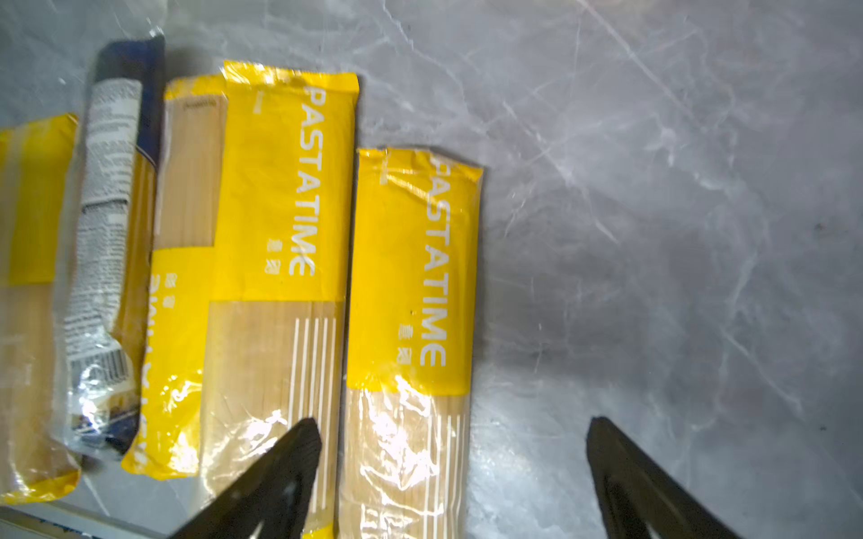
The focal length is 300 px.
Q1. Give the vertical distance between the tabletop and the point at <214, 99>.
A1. about 0.029 m

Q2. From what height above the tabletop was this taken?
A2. about 0.213 m

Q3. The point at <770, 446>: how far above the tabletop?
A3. about 0.000 m

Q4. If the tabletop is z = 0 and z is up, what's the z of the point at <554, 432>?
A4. about 0.000 m

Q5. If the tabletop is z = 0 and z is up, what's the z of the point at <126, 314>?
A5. about 0.036 m

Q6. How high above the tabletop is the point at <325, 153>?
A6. about 0.020 m

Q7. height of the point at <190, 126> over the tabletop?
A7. about 0.030 m

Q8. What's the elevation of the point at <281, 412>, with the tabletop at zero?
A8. about 0.031 m

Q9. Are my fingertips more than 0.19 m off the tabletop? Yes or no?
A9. no

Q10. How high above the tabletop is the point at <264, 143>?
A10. about 0.031 m

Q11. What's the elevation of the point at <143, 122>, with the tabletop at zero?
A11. about 0.037 m

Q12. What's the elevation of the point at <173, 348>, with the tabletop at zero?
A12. about 0.032 m

